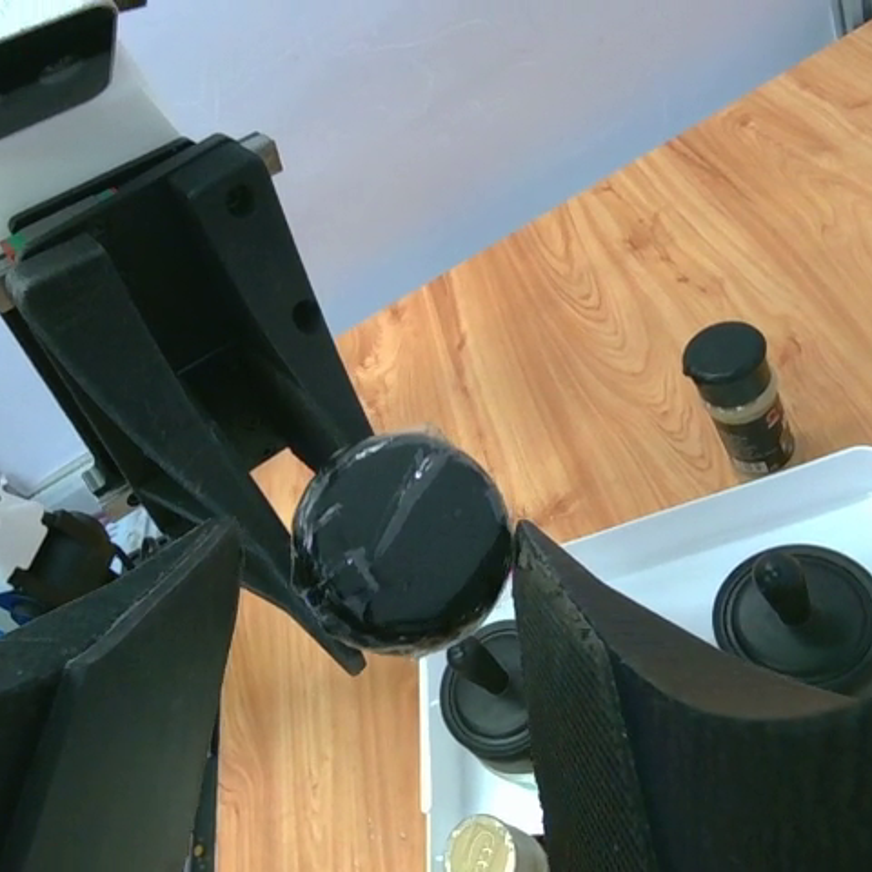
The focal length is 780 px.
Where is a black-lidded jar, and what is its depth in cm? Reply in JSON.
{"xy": [731, 373], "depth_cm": 38.6}
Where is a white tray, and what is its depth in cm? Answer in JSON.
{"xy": [832, 504], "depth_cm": 41.9}
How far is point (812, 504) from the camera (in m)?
0.42
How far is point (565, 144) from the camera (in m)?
0.74
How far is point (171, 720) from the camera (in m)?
0.11
